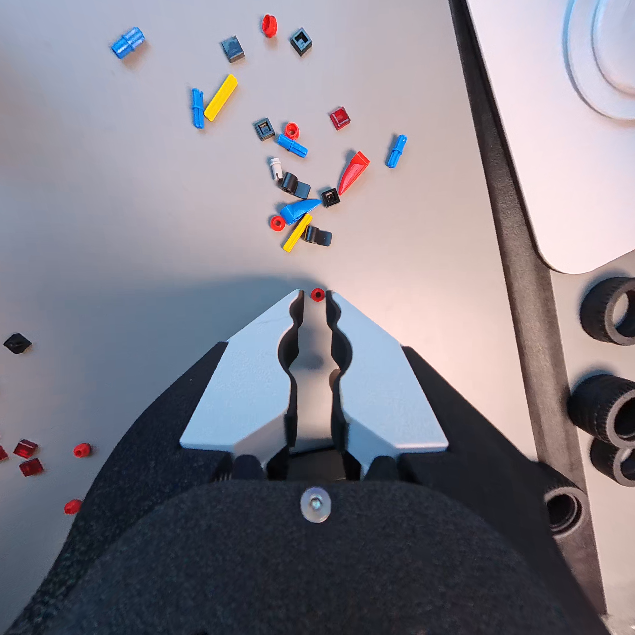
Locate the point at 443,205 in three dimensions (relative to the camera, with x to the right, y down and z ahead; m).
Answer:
(0.074, -0.065, 0.155)

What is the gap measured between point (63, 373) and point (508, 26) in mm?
304

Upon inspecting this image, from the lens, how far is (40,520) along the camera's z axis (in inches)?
6.31

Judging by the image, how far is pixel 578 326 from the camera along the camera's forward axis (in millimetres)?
177

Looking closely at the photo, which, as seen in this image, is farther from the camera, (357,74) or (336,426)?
(357,74)

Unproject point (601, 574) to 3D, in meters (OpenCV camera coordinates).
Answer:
(0.230, 0.208, 0.215)

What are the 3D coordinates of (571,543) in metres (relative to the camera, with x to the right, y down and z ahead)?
(0.198, 0.176, 0.207)

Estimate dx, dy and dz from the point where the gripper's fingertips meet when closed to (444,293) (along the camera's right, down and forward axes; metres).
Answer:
(0.078, 0.000, 0.012)

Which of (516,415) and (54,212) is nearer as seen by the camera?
(54,212)

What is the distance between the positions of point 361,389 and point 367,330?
0.03 metres

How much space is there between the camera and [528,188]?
0.509 ft

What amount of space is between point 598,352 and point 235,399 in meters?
0.24

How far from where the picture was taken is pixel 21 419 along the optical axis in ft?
0.49

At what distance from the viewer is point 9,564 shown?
0.533ft

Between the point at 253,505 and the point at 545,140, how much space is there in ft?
0.72

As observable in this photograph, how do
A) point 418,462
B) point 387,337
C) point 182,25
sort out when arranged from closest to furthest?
point 418,462
point 387,337
point 182,25

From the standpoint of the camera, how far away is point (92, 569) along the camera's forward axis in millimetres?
43

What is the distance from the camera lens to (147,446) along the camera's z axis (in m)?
0.06

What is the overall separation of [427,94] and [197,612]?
8.25 inches

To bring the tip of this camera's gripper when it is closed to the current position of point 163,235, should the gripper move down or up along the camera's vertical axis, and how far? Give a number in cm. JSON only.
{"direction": "up", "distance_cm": 2.9}

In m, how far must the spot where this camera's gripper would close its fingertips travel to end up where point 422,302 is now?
0.07

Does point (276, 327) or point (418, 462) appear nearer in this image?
point (418, 462)

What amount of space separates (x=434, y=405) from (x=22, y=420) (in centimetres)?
21.5

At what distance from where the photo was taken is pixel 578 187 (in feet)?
0.52

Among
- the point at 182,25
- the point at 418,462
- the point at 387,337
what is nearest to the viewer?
the point at 418,462

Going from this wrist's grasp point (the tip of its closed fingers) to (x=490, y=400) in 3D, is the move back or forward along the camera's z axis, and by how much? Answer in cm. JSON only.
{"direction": "forward", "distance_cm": 2.7}

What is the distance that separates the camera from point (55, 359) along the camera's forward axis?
5.78 inches
